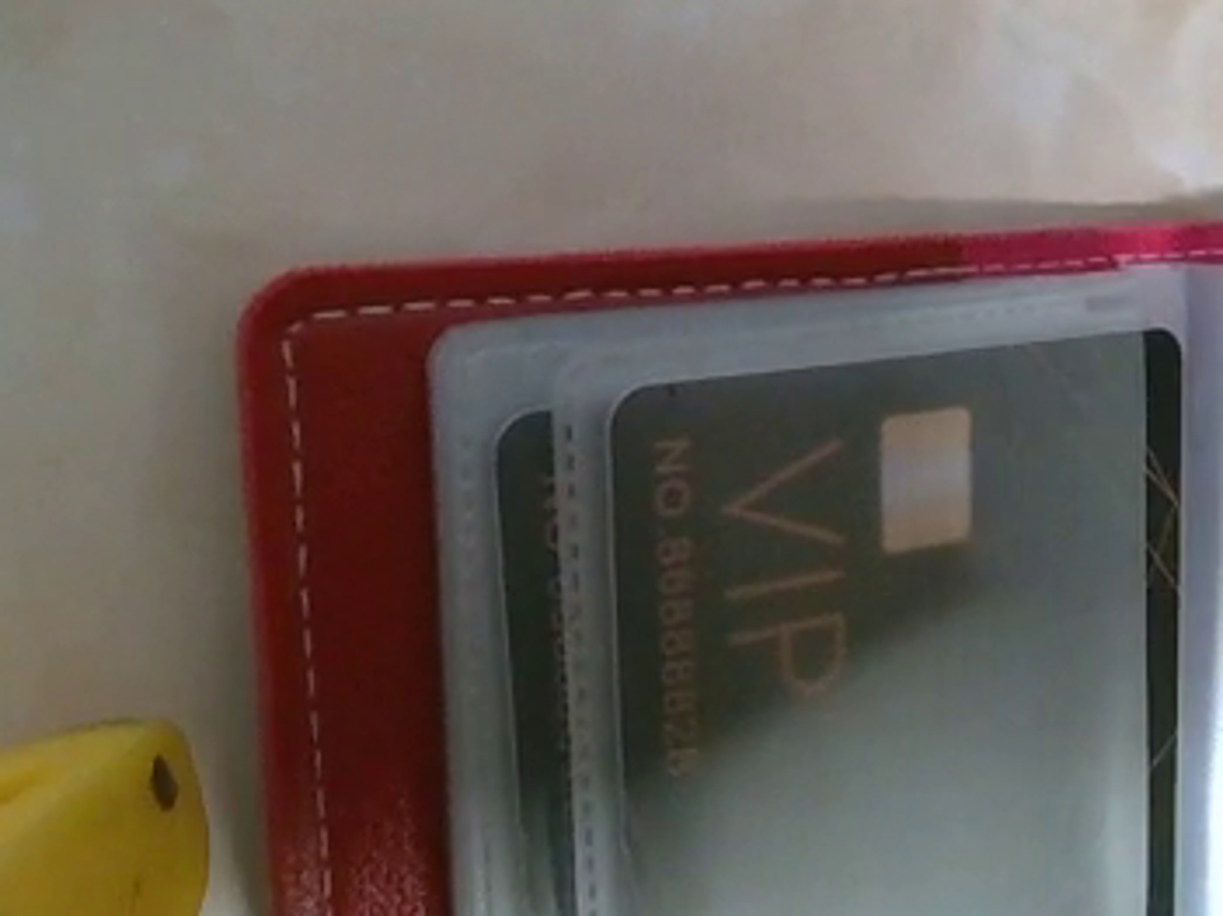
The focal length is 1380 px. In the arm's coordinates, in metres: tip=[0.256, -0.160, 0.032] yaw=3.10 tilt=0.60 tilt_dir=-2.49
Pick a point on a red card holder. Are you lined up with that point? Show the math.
Red card holder: pixel (336, 430)
Where the gripper would land if lowered straight down: (668, 726)
Gap right in the image ≈ -0.024 m
Gap up in the image ≈ 0.024 m
Image right, in the arm's axes = (cos(yaw), sin(yaw)) = (cos(3.10), sin(3.10)) = (-0.999, 0.042)
Image up, in the arm's axes = (-sin(yaw), cos(yaw)) = (-0.042, -0.999)
Move = gap right × image right + gap up × image up = -0.024 × (-0.999, 0.042) + 0.024 × (-0.042, -0.999) = (0.023, -0.025) m
New position = tip + move = (0.256, -0.160) + (0.023, -0.025) = (0.279, -0.185) m
Length of the move = √(0.023² + (-0.025)²) = 0.034 m
Lined up (within 0.02 m)? 0.034 ≥ 0.02, so no
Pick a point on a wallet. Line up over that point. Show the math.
Wallet: pixel (817, 663)
Where the gripper would land if lowered straight down: (668, 726)
Gap right in the image ≈ 0.014 m
Gap up in the image ≈ 0.003 m
Image right, in the arm's axes = (cos(yaw), sin(yaw)) = (cos(3.10), sin(3.10)) = (-0.999, 0.042)
Image up, in the arm's axes = (-sin(yaw), cos(yaw)) = (-0.042, -0.999)
Move = gap right × image right + gap up × image up = 0.014 × (-0.999, 0.042) + 0.003 × (-0.042, -0.999) = (-0.014, -0.002) m
New position = tip + move = (0.256, -0.160) + (-0.014, -0.002) = (0.242, -0.162) m
Length of the move = √((-0.014)² + (-0.002)²) = 0.014 m
Lined up to begin with (within 0.02 m)? 0.014 < 0.02, so yes
